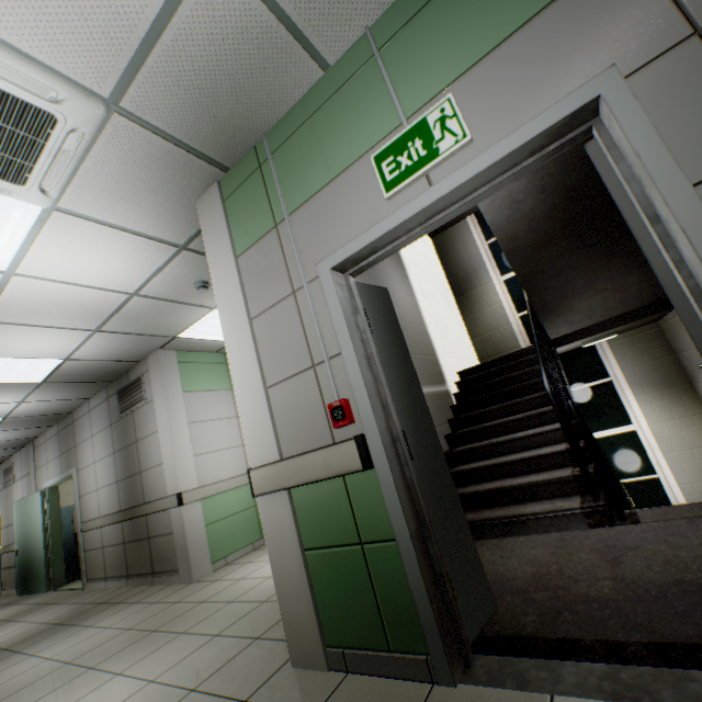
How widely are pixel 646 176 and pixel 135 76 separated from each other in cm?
249

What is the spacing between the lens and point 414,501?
1.82 m

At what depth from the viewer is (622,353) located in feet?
20.4

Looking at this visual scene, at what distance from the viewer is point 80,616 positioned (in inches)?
180

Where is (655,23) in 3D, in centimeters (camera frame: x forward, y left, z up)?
(128, -111, 120)

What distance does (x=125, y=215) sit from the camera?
2.78 meters

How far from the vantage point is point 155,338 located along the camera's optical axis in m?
5.02

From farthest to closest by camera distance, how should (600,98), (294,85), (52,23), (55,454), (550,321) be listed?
(55,454) > (550,321) > (294,85) > (52,23) > (600,98)

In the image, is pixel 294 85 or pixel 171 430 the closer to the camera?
pixel 294 85

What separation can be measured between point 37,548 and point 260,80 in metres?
10.1

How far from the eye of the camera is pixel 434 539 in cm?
179

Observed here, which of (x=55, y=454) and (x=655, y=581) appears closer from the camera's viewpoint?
(x=655, y=581)

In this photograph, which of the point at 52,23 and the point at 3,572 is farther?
the point at 3,572

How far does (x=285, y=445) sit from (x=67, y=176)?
7.42 feet

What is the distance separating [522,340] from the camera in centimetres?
711

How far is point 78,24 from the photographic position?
1642mm

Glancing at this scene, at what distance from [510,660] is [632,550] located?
1225mm

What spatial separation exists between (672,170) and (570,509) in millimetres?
2485

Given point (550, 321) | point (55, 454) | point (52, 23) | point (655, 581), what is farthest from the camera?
point (55, 454)

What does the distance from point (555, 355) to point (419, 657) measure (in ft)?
14.5

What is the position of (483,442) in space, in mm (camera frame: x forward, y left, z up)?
(4055, -1527, -1058)

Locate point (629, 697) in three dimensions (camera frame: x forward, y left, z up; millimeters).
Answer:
(1253, -993, -1235)

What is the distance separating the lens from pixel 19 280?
3.13m
